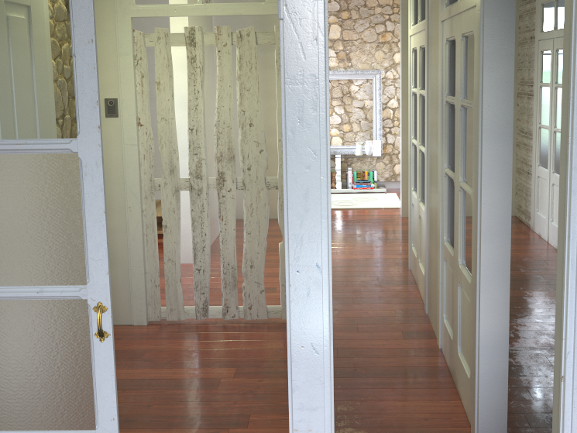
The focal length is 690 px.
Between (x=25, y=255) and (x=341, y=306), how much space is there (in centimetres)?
353

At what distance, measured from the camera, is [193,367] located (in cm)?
434

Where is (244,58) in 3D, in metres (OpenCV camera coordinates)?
(-0.31, -1.09, 4.67)

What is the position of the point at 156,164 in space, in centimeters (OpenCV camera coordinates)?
(-162, -64, 848)

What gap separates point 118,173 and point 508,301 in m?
2.87

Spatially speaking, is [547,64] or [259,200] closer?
[259,200]

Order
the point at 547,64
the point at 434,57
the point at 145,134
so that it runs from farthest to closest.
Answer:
the point at 547,64
the point at 145,134
the point at 434,57

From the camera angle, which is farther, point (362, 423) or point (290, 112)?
point (362, 423)

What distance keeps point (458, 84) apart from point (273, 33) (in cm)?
155

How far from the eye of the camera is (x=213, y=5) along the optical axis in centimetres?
457

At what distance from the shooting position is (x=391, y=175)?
33.9ft

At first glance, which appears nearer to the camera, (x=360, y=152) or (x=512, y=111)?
(x=512, y=111)

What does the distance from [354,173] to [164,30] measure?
5.82m

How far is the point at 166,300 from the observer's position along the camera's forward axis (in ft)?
16.7

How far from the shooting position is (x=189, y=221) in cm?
655

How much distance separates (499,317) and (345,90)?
7310mm

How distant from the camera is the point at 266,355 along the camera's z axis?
4.47m

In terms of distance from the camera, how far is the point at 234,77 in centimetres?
819

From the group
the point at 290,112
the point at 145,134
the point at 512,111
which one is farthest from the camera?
the point at 145,134

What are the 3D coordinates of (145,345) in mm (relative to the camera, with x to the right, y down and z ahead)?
(-946, 856, 4701)

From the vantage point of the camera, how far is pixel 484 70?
2.98 metres

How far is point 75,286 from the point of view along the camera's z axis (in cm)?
206

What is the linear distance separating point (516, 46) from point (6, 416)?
7218 millimetres
